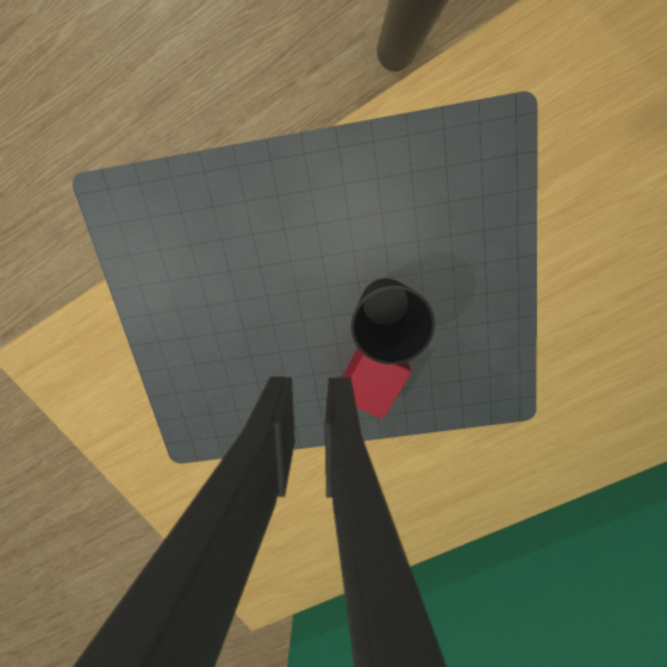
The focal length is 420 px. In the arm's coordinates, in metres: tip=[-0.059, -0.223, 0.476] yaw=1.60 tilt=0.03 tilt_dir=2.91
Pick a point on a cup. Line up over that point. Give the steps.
Cup: at (392, 323)
Going straight down, the gripper lands at: (335, 233)
Offset right in the image ≈ 0.067 m
Offset up in the image ≈ -0.106 m
Image right, in the arm's axes = (cos(yaw), sin(yaw)) = (cos(1.60), sin(1.60)) = (-0.029, 1.000)
Image up, in the arm's axes = (-sin(yaw), cos(yaw)) = (-1.000, -0.029)
Move = offset right × image right + offset up × image up = 0.067 × (-0.029, 1.000) + (-0.106) × (-1.000, -0.029) = (0.104, 0.070) m
New position = tip + move = (-0.059, -0.223) + (0.104, 0.070) = (0.045, -0.153) m
Distance to move = √(0.104² + 0.070²) = 0.125 m
Lined up before the move (within 0.02 m)? 0.125 ≥ 0.02, so no
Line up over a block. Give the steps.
Block: at (375, 382)
Going straight down, the gripper lands at: (335, 233)
Offset right in the image ≈ 0.046 m
Offset up in the image ≈ -0.162 m
Image right, in the arm's axes = (cos(yaw), sin(yaw)) = (cos(1.60), sin(1.60)) = (-0.029, 1.000)
Image up, in the arm's axes = (-sin(yaw), cos(yaw)) = (-1.000, -0.029)
Move = offset right × image right + offset up × image up = 0.046 × (-0.029, 1.000) + (-0.162) × (-1.000, -0.029) = (0.161, 0.051) m
New position = tip + move = (-0.059, -0.223) + (0.161, 0.051) = (0.102, -0.172) m
Distance to move = √(0.161² + 0.051²) = 0.169 m
Lined up before the move (within 0.02 m)? 0.169 ≥ 0.02, so no
